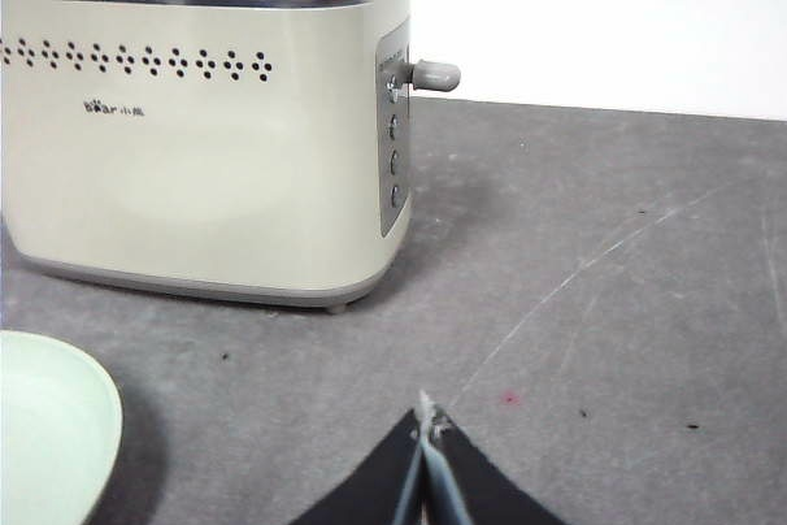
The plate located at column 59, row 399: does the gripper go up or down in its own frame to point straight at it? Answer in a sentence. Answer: For pointing at the plate located at column 59, row 399, the required vertical shift in gripper coordinates is down.
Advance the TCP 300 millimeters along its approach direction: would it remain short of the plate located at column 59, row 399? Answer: no
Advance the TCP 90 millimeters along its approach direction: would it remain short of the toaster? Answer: yes
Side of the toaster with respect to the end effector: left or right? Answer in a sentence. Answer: To grasp the toaster, the jaws have to slide left.
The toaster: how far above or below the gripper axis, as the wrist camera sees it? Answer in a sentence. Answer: The gripper's vertical error to the toaster, expressed in its own frame, is 41 millimeters up.
